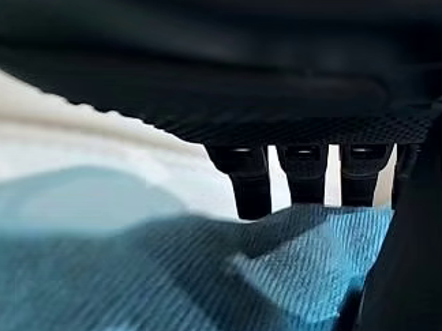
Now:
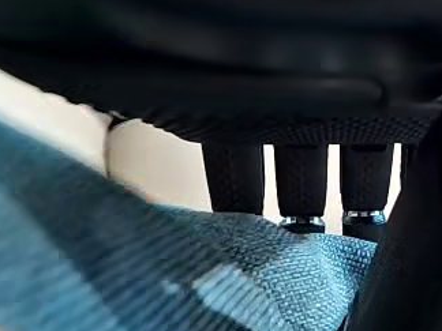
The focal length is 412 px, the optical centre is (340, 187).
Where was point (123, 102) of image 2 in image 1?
on the gripper
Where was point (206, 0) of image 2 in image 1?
on the gripper
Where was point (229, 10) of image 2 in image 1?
on the gripper
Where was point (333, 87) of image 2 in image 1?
on the gripper
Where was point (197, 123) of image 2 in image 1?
on the gripper
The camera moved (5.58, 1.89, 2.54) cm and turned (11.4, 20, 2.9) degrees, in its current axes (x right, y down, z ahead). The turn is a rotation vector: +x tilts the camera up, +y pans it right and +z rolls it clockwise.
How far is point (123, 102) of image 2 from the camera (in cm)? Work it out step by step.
Match in image 1: it moves with the camera, so can't triangulate
Depth ≈ 6.9 cm
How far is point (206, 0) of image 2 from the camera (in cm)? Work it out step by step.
Match in image 1: it moves with the camera, so can't triangulate
Depth ≈ 5.3 cm
